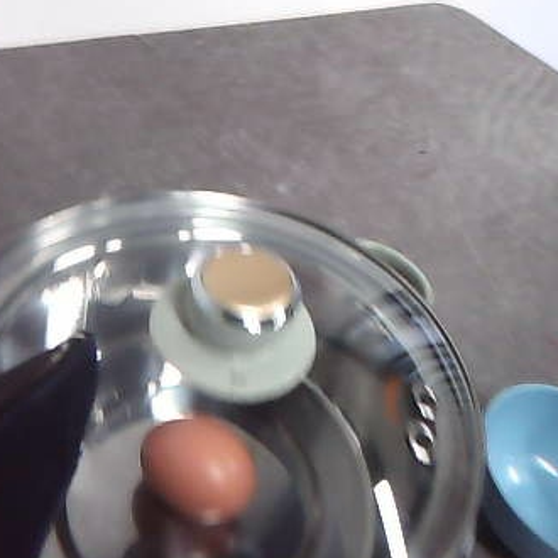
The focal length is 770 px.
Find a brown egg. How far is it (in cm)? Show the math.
Position in the image: (198, 467)
Edges: (159, 426), (243, 510)
Apparent span = √((243 - 159)² + (510 - 426)²) = 119 px
Actual span ≈ 5.7 cm
Distance from the camera = focal length × actual span / apparent span = 770 × 5.7 / 119 = 36.9 cm
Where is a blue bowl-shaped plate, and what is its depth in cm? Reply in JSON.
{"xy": [555, 508], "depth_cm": 48.3}
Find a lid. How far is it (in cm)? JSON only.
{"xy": [224, 306], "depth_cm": 30.1}
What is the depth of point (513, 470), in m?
0.495
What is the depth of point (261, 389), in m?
0.306
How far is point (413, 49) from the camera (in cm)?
100.9
